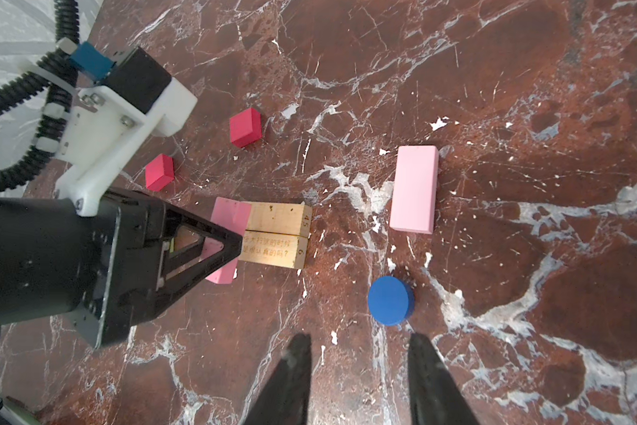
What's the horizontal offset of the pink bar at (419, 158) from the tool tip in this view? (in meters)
right by 0.051 meters
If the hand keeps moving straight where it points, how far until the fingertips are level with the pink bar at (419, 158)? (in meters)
around 0.156 meters
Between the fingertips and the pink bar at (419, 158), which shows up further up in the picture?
the pink bar at (419, 158)
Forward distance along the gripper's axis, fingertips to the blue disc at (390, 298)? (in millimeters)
around 96 millimeters
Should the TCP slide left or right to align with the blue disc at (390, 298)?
right
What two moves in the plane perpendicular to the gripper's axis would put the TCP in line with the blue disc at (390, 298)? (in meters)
right by 0.026 meters, then down by 0.087 meters
